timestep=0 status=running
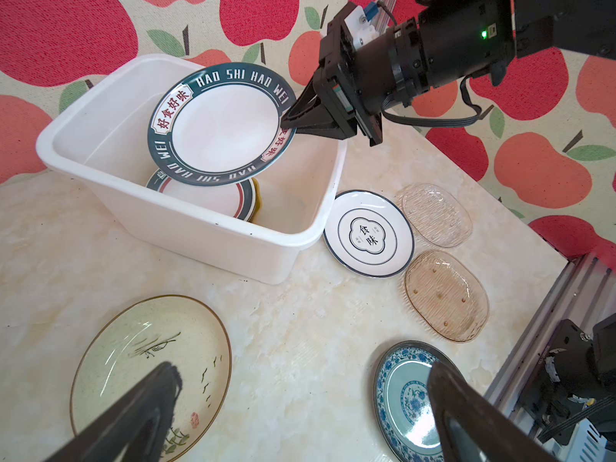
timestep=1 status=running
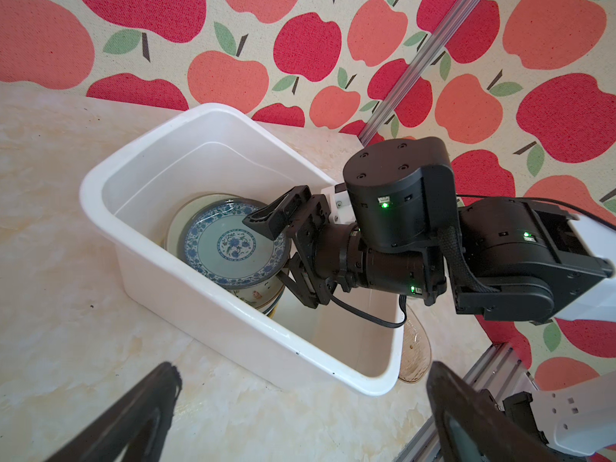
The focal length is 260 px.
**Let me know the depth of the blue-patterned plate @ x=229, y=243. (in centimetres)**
about 38 cm

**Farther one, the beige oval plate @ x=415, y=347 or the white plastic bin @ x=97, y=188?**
the beige oval plate

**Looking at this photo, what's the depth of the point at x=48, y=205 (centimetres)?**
about 34 cm

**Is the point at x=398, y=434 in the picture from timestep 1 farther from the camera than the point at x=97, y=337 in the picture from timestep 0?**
yes

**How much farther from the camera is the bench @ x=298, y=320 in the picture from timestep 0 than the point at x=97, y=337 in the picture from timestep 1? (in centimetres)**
11 cm

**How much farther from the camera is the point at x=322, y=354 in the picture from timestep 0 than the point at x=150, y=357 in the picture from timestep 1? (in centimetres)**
8 cm

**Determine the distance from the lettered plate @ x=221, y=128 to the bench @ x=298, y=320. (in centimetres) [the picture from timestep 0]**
about 28 cm

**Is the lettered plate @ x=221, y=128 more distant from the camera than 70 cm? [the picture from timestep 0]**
no

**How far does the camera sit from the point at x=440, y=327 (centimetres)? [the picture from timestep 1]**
about 61 cm

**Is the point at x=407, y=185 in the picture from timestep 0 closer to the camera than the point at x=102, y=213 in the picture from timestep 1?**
no

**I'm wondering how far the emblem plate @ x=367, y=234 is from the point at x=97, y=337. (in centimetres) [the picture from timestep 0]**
about 44 cm

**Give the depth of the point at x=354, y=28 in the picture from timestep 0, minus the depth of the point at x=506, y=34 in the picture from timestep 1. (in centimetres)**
-36 cm

